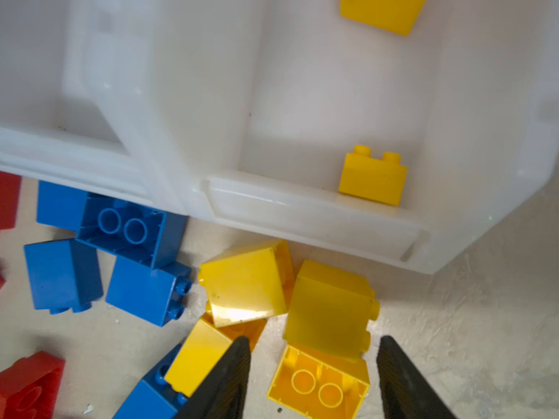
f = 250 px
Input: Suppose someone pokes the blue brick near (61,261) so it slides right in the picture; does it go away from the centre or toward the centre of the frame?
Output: toward the centre
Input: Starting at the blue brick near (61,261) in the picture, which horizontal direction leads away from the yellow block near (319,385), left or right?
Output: left
